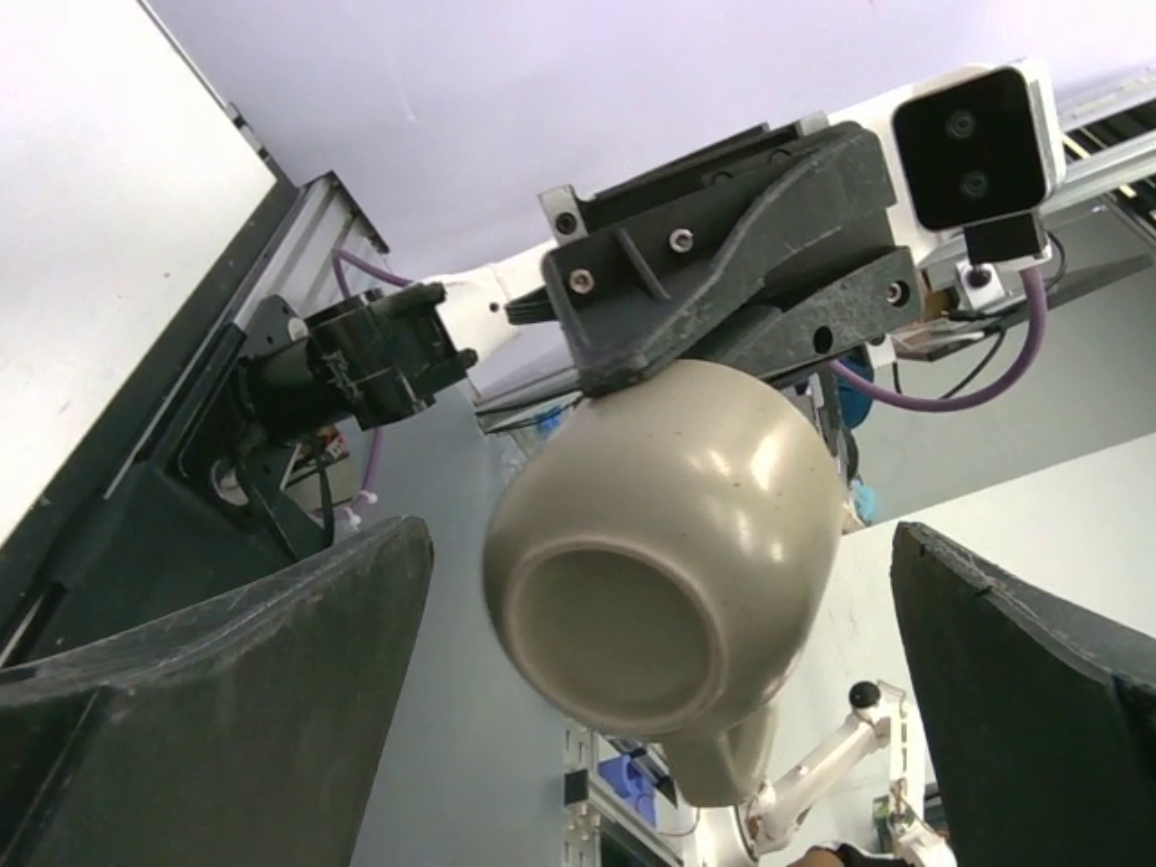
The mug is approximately 6 cm in width.
